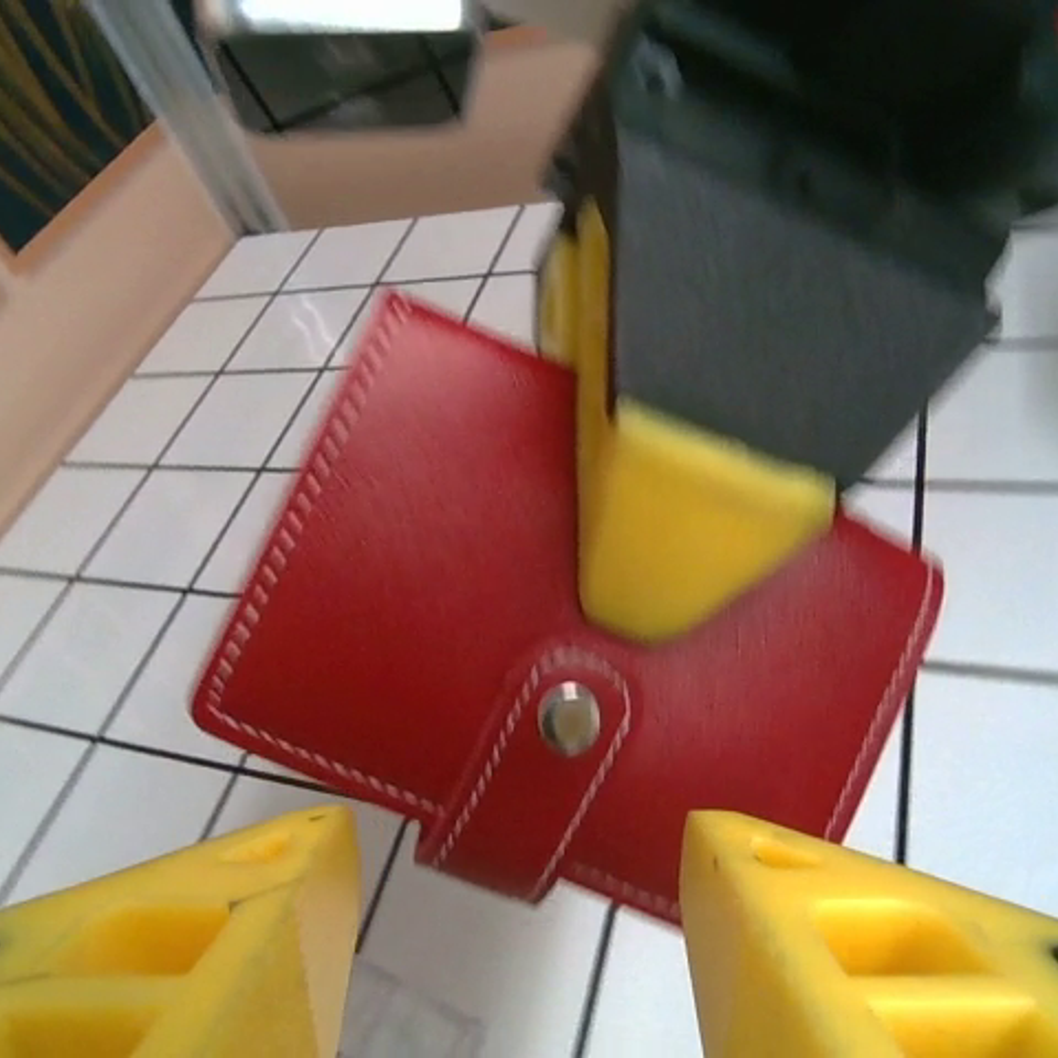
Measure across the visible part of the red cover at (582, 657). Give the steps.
Physical size ~ 10.2 cm
Opposite edges: (280, 513), (861, 790)
Size in pixels = sqrt((861 - 280)**2 + (790 - 513)**2) = 644 px
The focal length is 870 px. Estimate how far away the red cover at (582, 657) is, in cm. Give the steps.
Distance = focal length * physical size / size in pixels = 870 * 10.2 / 644 = 13.8 cm
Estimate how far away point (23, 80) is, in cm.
67.2
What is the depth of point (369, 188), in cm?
81.4
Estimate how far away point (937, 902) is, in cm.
6.9
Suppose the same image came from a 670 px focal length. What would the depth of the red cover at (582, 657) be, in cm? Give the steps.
Distance = focal length * physical size / size in pixels = 670 * 10.2 / 644 = 10.6 cm
